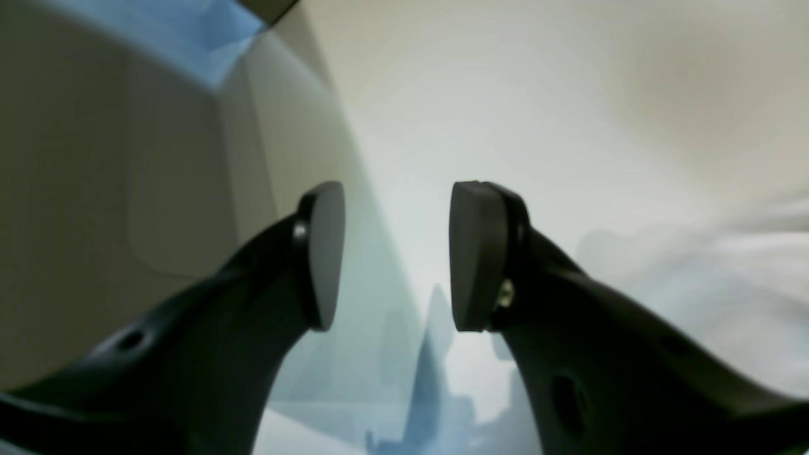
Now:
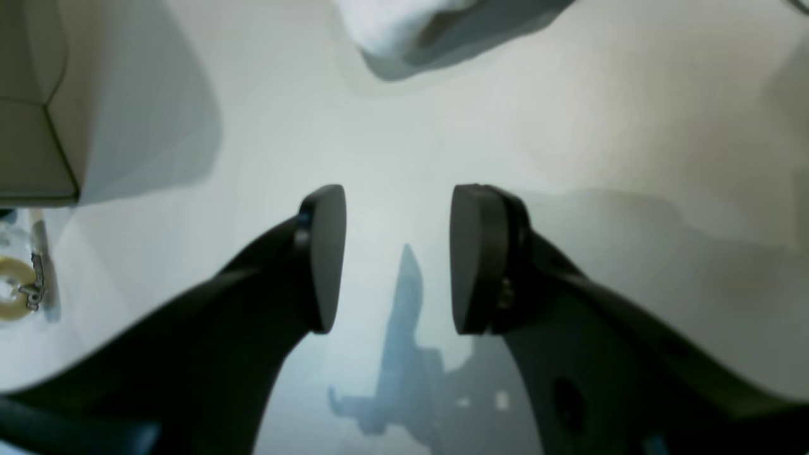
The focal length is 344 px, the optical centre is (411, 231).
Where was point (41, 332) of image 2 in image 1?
out of view
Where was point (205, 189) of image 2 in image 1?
out of view
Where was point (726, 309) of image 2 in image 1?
out of view
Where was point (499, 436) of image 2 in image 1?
out of view
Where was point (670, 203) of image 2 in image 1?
out of view
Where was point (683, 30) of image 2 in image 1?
out of view
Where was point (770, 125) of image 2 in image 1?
out of view
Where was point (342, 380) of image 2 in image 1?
out of view
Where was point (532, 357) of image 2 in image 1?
on the gripper
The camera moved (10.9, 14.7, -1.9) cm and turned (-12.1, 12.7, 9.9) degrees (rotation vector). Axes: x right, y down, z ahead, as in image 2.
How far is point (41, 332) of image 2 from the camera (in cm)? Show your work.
Same point in image 1: out of view, so can't triangulate
Estimated depth ~ 34.1 cm
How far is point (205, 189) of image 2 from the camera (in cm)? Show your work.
Same point in image 1: out of view, so can't triangulate
Estimated depth ~ 26.0 cm
